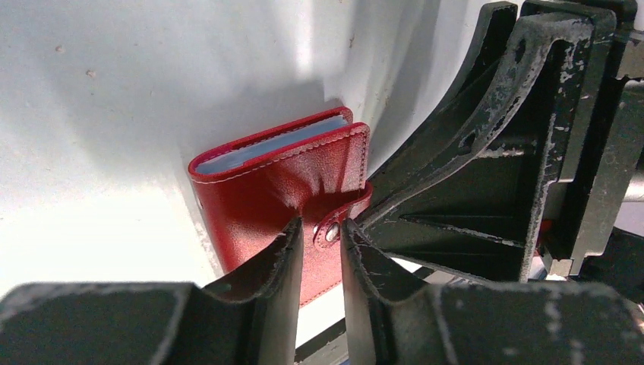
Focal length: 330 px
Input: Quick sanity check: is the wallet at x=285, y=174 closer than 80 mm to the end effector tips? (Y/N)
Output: Y
